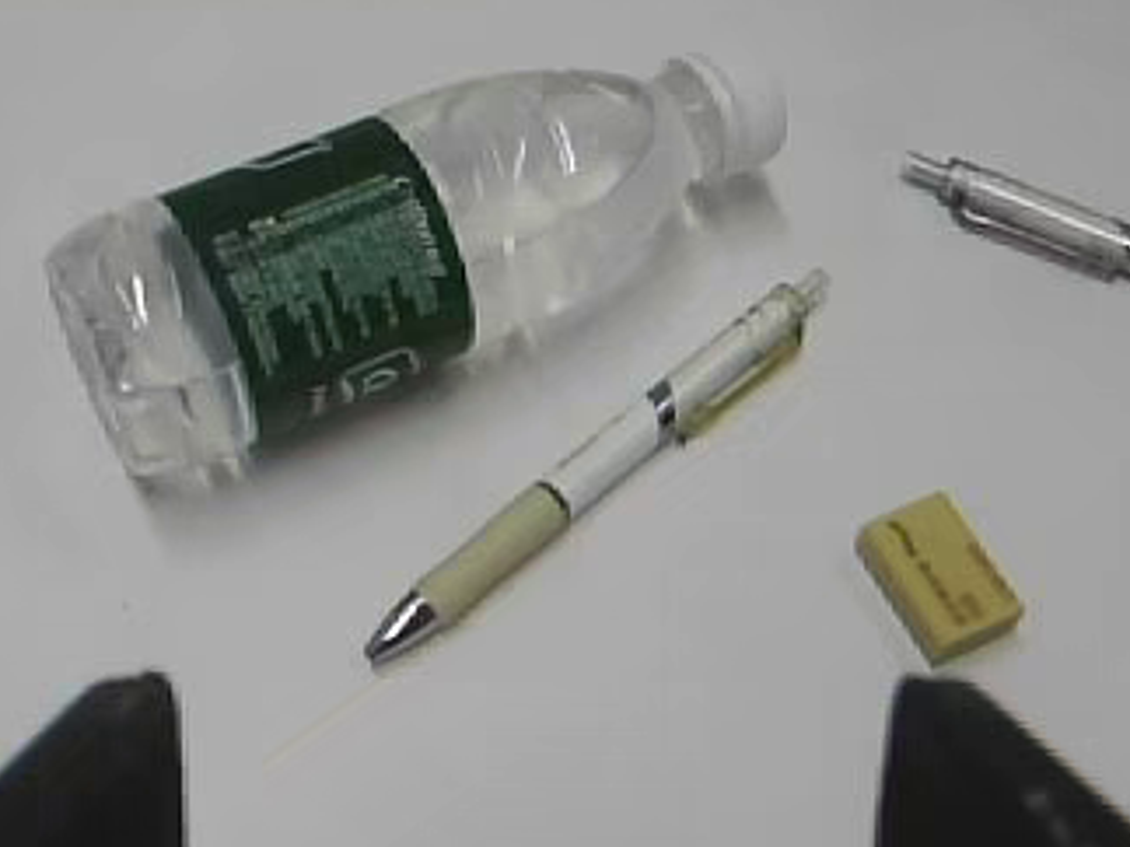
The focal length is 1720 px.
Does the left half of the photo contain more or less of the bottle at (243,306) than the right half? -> more
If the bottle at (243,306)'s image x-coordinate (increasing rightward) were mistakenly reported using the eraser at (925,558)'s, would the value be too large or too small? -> too large
